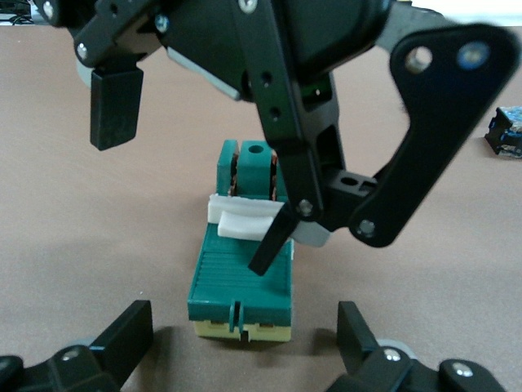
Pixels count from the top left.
fingertips to the white lever at x=241, y=217 - 5.8 centimeters
